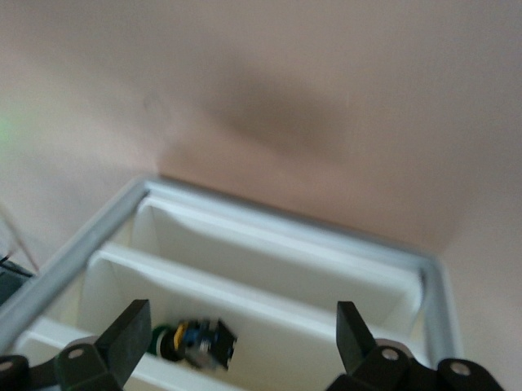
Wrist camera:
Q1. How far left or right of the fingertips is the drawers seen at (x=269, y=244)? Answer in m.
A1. 0.016 meters right

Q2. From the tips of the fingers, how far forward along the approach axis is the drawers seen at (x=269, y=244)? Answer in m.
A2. 0.126 meters

